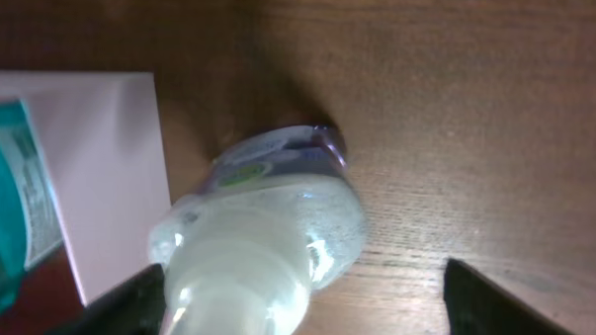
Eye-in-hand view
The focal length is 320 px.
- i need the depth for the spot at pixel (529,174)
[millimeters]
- 201 millimeters.
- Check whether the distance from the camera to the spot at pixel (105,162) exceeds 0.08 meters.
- Yes.
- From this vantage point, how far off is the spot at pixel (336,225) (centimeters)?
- 10.7 centimeters.
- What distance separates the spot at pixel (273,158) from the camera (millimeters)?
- 128 millimeters.
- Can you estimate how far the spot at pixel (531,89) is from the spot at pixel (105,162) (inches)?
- 9.1 inches.
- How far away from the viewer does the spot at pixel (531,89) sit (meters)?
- 0.183 meters.
